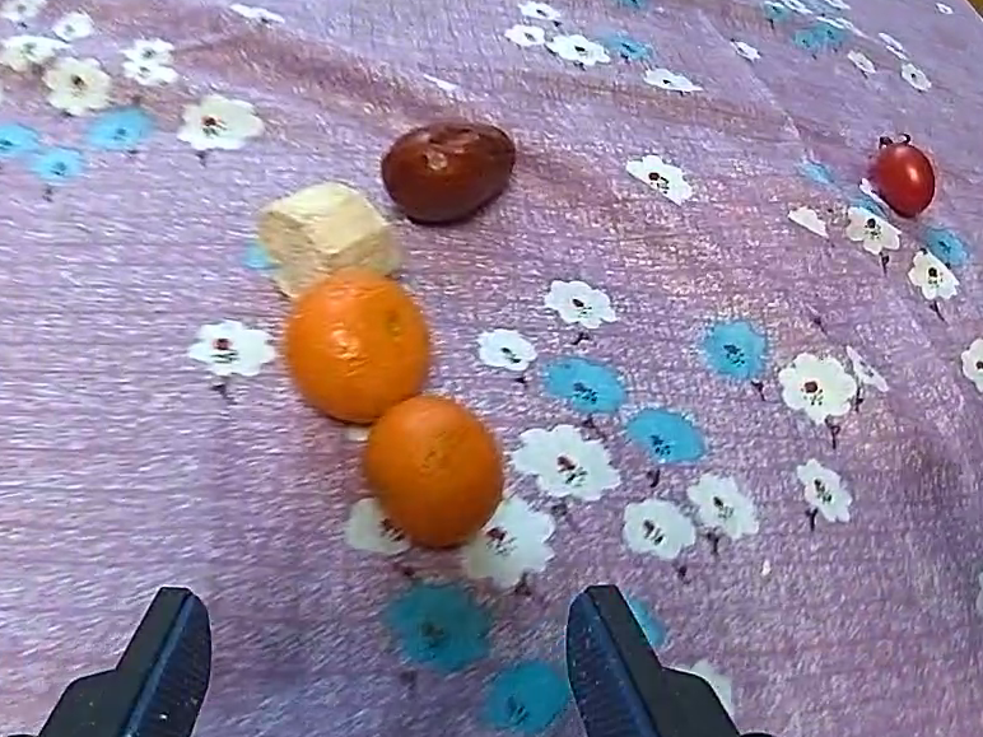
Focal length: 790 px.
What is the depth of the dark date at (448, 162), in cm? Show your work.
True span: about 3.1 cm
Endpoints: (448, 121), (448, 224)
Apparent span = 224 - 121 = 103 px
Distance = focal length * true span / apparent span = 790 * 3.1 / 103 = 23.8 cm
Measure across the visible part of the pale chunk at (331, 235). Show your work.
True span: about 3.6 cm
Endpoints: (264, 250), (390, 222)
Apparent span = sqrt((390 - 264)^2 + (250 - 222)^2) = 129 px
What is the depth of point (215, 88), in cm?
25.5
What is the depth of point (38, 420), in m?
0.186
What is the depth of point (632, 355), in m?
0.224
